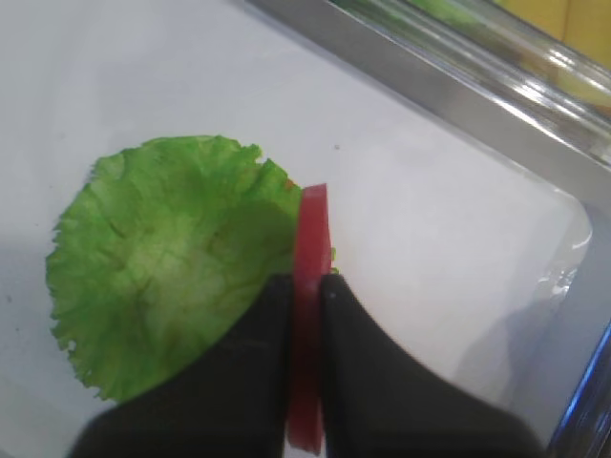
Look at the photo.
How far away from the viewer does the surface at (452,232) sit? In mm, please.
222
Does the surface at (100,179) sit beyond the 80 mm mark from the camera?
Yes.
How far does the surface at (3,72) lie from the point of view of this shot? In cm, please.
21.2
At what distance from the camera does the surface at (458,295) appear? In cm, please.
22.0
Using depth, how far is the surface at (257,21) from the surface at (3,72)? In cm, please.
11.7
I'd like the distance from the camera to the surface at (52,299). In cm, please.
18.8
